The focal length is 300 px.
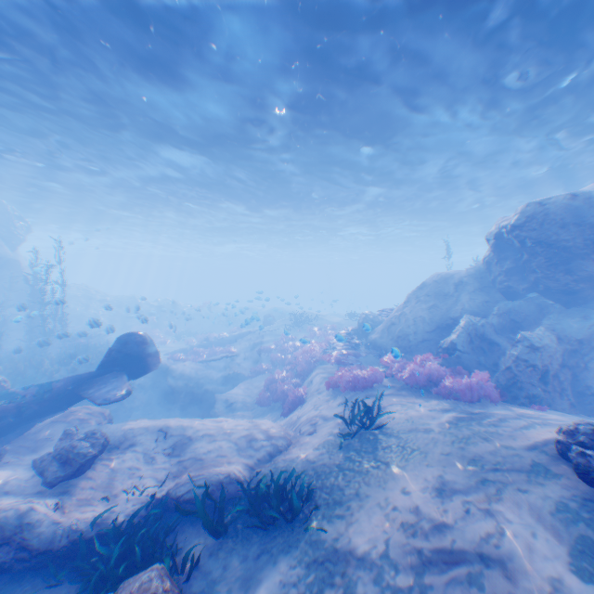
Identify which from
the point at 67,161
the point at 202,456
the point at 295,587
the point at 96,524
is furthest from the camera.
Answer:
the point at 67,161

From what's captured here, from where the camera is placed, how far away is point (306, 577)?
15.2 feet

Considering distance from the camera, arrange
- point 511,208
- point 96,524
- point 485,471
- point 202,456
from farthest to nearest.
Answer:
point 511,208 > point 202,456 > point 96,524 > point 485,471

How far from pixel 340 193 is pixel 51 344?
23.2 m

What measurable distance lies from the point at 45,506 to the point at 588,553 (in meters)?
9.07

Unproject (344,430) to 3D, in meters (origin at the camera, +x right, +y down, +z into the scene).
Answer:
(1.35, 3.75, 8.37)

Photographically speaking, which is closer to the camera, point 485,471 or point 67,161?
point 485,471

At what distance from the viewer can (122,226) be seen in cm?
3703

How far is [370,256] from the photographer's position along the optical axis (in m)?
64.3

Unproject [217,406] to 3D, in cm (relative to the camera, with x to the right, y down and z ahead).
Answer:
(-411, 565, 1538)

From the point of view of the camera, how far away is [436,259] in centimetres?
6762

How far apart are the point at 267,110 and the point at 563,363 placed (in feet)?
48.0

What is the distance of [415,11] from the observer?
312 inches

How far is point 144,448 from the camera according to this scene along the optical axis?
866 centimetres

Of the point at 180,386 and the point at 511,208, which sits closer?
the point at 180,386

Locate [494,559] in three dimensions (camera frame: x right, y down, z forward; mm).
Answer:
(2724, 3621, 4102)

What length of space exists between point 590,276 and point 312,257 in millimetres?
59087

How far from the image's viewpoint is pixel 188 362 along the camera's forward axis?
814 inches

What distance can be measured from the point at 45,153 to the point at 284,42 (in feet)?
52.4

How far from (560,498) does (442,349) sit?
739cm

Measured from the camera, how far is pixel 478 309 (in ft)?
42.7

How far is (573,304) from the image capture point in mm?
11031
